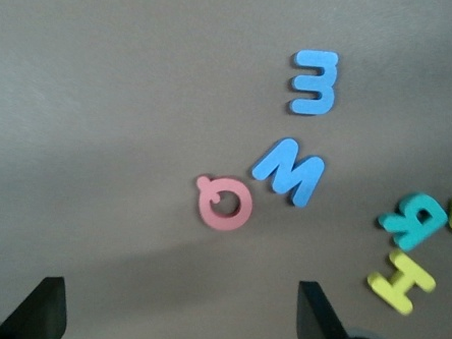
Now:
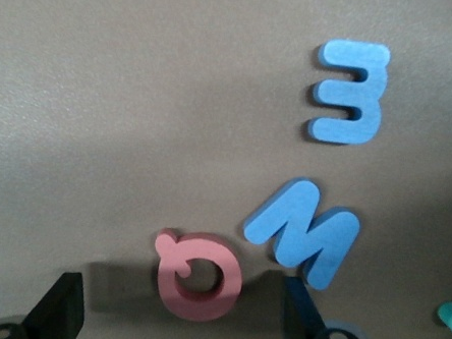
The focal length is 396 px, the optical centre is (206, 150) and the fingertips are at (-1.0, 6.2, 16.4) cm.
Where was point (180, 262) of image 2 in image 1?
[213, 194]
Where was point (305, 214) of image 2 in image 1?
[290, 160]
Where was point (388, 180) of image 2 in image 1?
[342, 136]
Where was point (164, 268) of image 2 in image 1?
[203, 197]
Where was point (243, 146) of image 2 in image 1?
[249, 119]
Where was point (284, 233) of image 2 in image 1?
[277, 172]
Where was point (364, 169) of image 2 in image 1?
[327, 130]
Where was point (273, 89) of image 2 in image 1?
[266, 82]
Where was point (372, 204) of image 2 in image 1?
[332, 151]
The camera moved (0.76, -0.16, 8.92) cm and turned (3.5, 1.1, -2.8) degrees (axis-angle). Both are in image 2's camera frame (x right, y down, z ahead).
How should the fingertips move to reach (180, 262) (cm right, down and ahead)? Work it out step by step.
Same point in image 1: (213, 194)
Lens distortion: small
Corrected for the turn = (213, 194) rotated by (-3.5, -1.1, 2.8) degrees = (203, 219)
Disparity in y = 219 - 262 = -43 px
Pixels from centre = 219 - 150 = 69 px
Depth = (focal length * move down - pixels from centre * move ahead) / disparity = (396 * (-0.16) - 69 * 8.92) / (-43) = (-63.36 - 615.48) / (-43) = -678.84 / (-43) = 15.8 cm
Right of the camera = (x - centre x) * depth / focal length = (180 - 206) * 15.8 / 396 = -1.0 cm
Down from the camera = (y - centre y) * depth / focal length = (262 - 150) * 15.8 / 396 = 4.5 cm
From the fingertips = (right, down, depth) - fingertips = (-1.0, 4.5, 15.8) - (-1.0, 6.2, 16.4) = (0.0, -1.7, -0.6) cm
Would closing now pinch that exact spot? maybe
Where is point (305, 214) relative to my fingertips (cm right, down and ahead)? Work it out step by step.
Same point in image 1: (290, 160)
Lens distortion: small
Corrected for the turn = (290, 160) rotated by (-3.5, -1.1, 2.8) degrees = (281, 188)
Disparity in y = 188 - 214 = -26 px
Pixels from centre = 188 - 150 = 38 px
Depth = (focal length * move down - pixels from centre * move ahead) / disparity = (396 * (-0.16) - 38 * 8.92) / (-26) = (-63.36 - 338.96) / (-26) = -402.32 / (-26) = 15.5 cm
Right of the camera = (x - centre x) * depth / focal length = (305 - 206) * 15.5 / 396 = 3.9 cm
Down from the camera = (y - centre y) * depth / focal length = (214 - 150) * 15.5 / 396 = 2.5 cm
From the fingertips = (right, down, depth) - fingertips = (3.9, 2.5, 15.5) - (-1.0, 6.2, 16.4) = (4.9, -3.7, -0.9) cm
Would closing now pinch that exact spot? no
